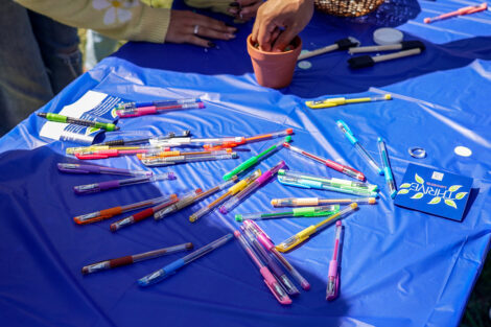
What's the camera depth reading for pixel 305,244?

87.2 cm

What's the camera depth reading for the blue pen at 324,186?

94.1 cm

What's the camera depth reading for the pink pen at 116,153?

100.1 cm

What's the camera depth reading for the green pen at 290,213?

90.8 cm

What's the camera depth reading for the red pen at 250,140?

102.0 cm

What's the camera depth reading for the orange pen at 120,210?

91.1 cm

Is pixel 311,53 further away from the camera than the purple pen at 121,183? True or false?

true

